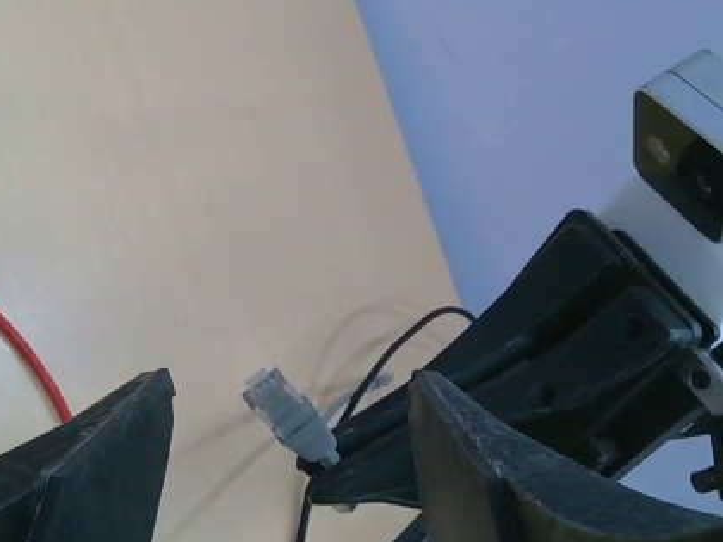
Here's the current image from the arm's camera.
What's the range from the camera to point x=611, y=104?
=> 28.3 inches
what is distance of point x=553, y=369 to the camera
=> 8.2 inches
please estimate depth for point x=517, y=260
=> 31.1 inches
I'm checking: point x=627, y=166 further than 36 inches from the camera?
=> no
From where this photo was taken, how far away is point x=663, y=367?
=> 8.1 inches
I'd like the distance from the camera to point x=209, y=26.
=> 22.4 inches
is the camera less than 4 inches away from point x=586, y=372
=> no
